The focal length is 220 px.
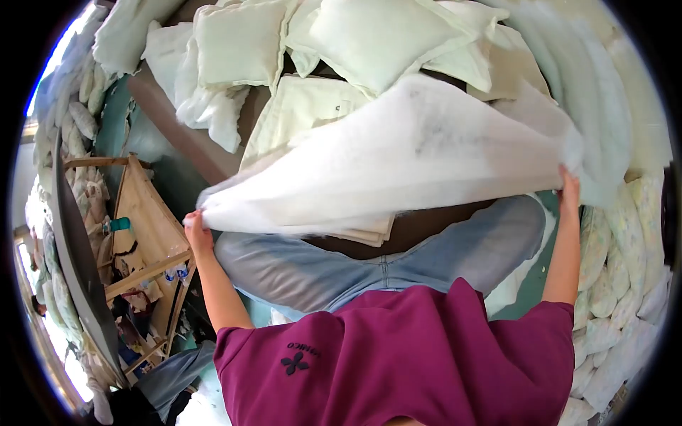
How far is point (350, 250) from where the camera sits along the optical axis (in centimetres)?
56.6

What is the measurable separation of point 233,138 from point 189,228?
26.7cm

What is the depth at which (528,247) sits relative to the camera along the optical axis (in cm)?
38.9

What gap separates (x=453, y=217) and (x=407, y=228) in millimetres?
129

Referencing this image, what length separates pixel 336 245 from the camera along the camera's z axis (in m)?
0.57

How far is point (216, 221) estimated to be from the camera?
0.45 meters

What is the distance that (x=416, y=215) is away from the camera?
530 millimetres

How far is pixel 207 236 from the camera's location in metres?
0.46

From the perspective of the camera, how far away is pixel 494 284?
1.394ft

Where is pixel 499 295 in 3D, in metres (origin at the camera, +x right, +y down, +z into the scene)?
(0.812, 0.410, 0.881)

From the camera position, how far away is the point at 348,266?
0.51m

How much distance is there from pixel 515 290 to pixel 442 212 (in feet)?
2.67

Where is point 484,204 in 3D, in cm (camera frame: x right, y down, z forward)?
(36.7, -3.4, 49.3)

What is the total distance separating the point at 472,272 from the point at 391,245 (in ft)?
0.73

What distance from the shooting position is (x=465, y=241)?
0.47 meters

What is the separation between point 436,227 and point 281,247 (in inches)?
15.72

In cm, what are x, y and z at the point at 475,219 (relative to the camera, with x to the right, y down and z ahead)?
(33.2, 0.5, 48.7)

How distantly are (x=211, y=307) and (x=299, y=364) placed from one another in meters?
0.28
